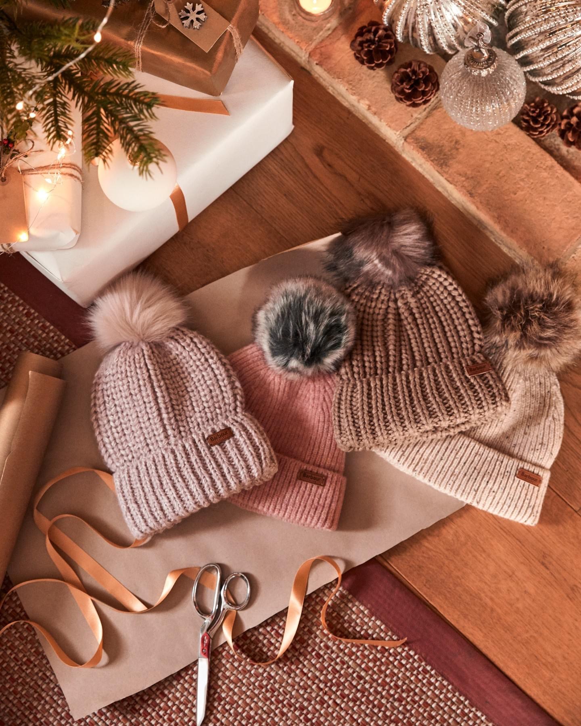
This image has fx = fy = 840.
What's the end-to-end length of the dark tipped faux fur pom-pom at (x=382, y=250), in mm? Estimated 131 mm.
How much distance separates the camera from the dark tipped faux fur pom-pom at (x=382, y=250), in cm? I'd say 98.9 cm.
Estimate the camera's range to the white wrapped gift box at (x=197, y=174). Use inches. It's about 37.7 in away.
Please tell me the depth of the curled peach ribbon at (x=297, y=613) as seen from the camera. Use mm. Estimated at 1001 mm.
